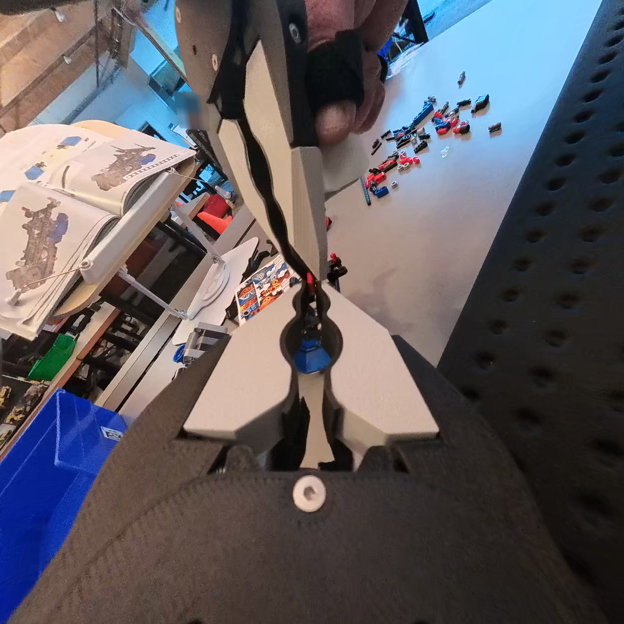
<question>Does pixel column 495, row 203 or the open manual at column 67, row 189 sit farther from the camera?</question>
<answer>the open manual at column 67, row 189</answer>
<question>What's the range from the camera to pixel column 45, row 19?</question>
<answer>around 3868 millimetres</answer>
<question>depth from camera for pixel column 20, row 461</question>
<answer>around 398 millimetres</answer>
